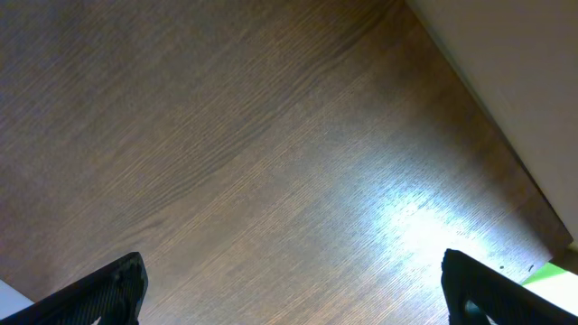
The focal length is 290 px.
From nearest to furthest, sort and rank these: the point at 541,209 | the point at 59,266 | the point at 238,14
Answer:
1. the point at 238,14
2. the point at 59,266
3. the point at 541,209

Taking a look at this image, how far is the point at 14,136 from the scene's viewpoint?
316 mm

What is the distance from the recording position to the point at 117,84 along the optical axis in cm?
31.7

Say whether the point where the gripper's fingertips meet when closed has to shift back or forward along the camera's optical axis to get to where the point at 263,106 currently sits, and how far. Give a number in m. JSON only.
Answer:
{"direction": "forward", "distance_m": 0.238}

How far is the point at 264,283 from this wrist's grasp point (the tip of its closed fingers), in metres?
0.293

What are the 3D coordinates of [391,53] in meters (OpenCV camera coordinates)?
(0.121, -0.124, 0.336)

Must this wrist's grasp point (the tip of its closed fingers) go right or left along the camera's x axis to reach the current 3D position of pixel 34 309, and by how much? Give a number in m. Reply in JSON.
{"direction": "left", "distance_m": 0.053}

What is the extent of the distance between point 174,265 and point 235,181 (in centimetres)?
12.6

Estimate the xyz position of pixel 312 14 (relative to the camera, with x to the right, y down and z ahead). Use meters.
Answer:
(0.028, -0.162, 0.323)

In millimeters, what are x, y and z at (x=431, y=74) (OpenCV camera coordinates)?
(170, -102, 343)

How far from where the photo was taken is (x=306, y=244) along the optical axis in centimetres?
35.9

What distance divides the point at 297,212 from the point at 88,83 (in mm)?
274

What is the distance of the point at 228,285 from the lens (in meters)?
0.359

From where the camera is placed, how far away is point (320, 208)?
1.164ft

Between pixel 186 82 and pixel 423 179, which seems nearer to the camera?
pixel 186 82

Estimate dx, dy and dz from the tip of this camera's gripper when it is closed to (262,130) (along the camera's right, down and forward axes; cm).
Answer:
(-2.7, -7.0, 24.1)

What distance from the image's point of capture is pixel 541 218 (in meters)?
0.381

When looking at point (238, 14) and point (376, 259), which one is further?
point (376, 259)

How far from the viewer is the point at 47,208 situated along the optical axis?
0.329m

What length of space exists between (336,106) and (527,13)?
179 millimetres

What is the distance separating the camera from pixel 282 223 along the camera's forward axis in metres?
0.353

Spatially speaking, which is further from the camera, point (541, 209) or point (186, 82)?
point (541, 209)

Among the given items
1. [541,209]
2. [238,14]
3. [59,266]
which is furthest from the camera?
[541,209]

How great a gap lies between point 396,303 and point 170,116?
364 mm

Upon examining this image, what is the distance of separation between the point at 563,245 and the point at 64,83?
645mm

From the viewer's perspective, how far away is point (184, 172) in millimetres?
336
